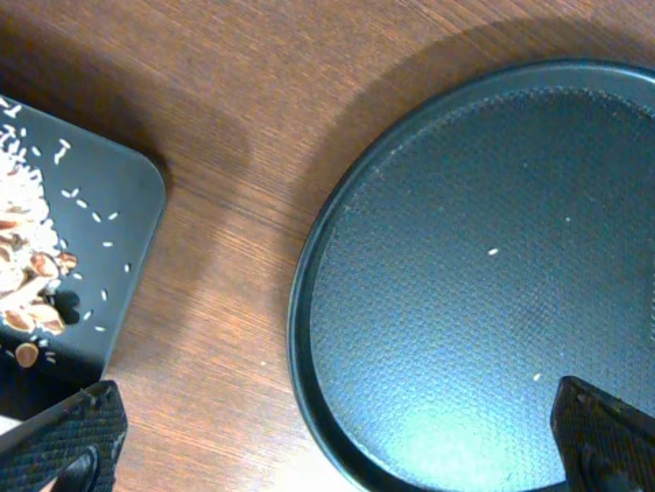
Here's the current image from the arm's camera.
Can you estimate how far the point at (10,299) is from the point at (3,429) (millimetres)?
approximately 109 mm
Can you estimate how far the point at (289,272) is from the point at (44,245) (millimetres)?
approximately 158 mm
Can you estimate how far the point at (466,469) is from the point at (176,451) (millimetres)?
approximately 233 mm
